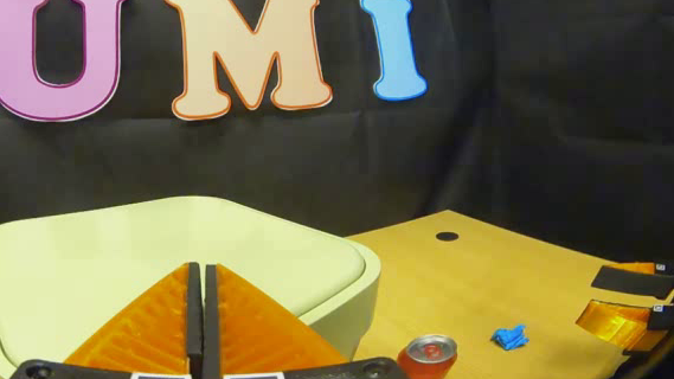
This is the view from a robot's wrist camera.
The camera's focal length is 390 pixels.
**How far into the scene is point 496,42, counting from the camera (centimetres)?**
Its depth is about 103 centimetres.

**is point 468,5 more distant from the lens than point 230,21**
yes

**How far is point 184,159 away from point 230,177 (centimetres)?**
About 10 centimetres, straight-line.

